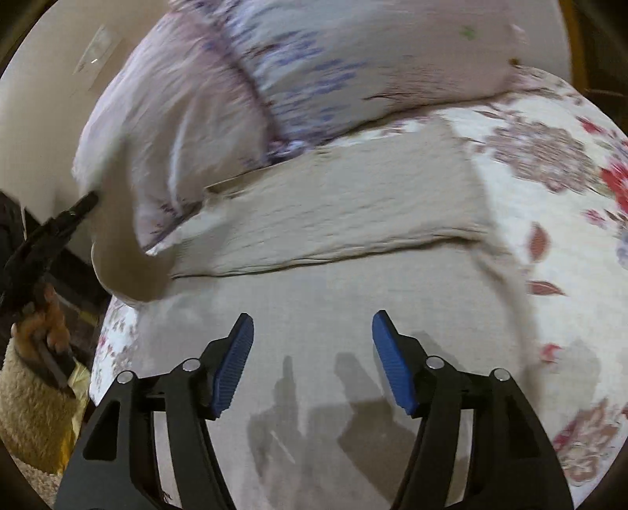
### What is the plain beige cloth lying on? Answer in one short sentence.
The beige cloth is lying on a bed with a floral cover.

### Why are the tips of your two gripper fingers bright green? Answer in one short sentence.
The tips of my gripper fingers are blue, not green.

### Tell me whether the pale lilac pillow at (275,79) is closer to the camera than pixel (511,243).
No.

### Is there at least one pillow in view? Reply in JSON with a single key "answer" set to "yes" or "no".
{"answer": "yes"}

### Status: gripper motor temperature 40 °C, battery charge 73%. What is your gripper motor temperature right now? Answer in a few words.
40 °C

